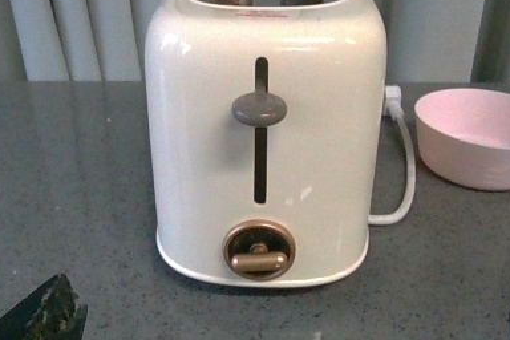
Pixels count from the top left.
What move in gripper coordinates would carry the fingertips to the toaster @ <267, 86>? Right: 0.2 inches / down: 0.8 inches / forward: 6.1 inches
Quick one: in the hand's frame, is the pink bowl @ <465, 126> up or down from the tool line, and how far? Down: 5.6 inches
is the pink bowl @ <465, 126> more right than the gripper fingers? Yes
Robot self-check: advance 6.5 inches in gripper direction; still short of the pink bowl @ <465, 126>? Yes
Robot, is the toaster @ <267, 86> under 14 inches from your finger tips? Yes
